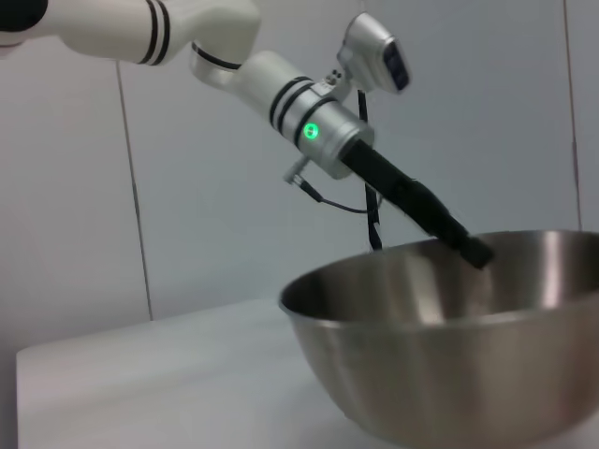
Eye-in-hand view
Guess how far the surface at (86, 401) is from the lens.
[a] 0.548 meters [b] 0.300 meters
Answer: [a] 0.548 meters
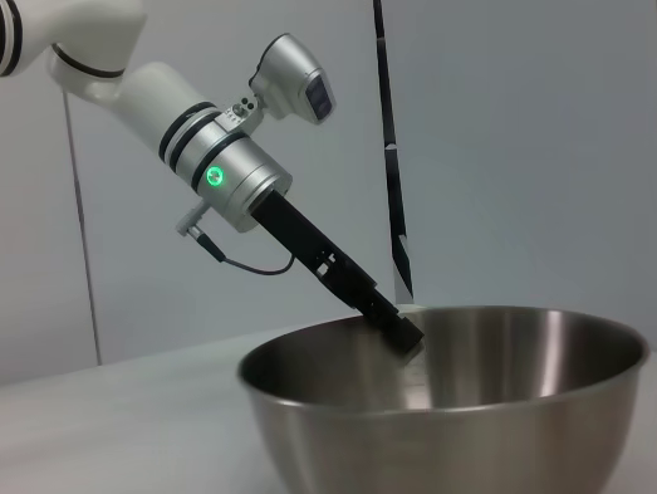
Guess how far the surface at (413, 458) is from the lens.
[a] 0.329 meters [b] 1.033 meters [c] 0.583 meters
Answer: [a] 0.329 meters
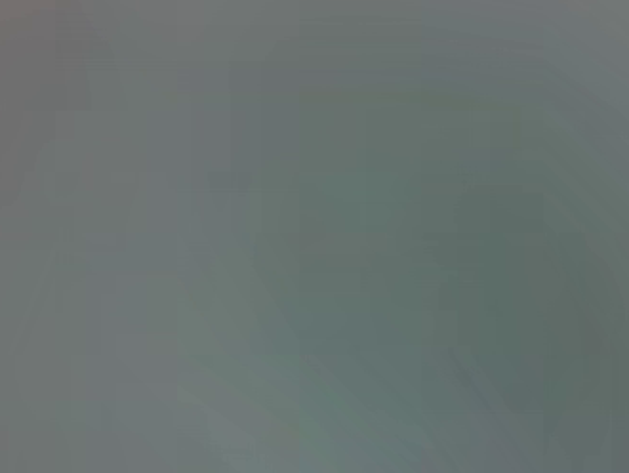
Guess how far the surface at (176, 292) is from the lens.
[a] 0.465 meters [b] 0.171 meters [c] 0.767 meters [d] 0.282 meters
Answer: [a] 0.465 meters
